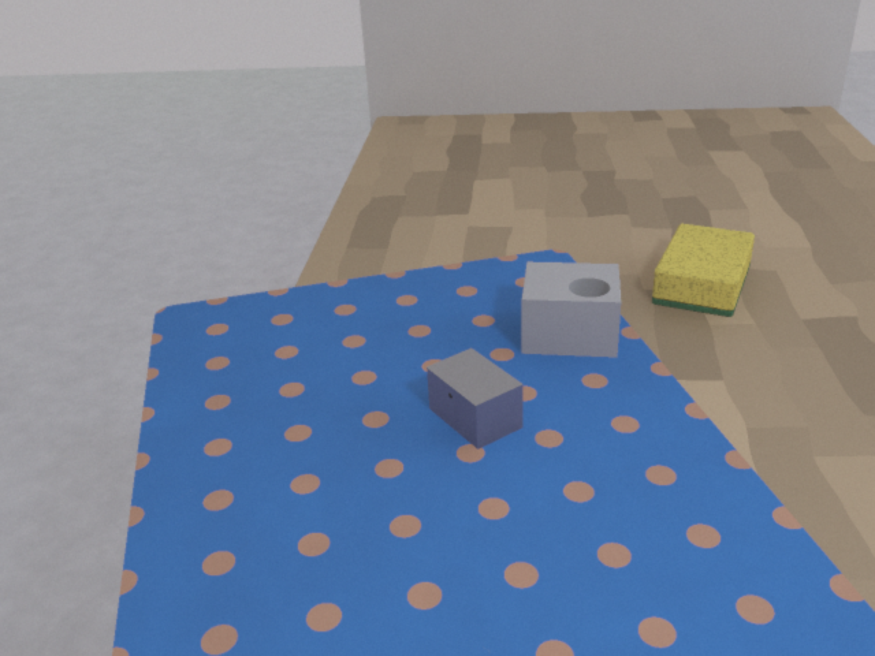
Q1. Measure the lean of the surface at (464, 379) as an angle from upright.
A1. 90°

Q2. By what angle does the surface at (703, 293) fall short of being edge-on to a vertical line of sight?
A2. 0°

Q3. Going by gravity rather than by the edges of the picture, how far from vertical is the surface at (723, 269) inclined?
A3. 90°

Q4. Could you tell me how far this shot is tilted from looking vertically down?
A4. 59°

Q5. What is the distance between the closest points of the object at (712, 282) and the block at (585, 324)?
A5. 1.7 inches

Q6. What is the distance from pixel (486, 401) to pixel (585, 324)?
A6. 5.5 inches

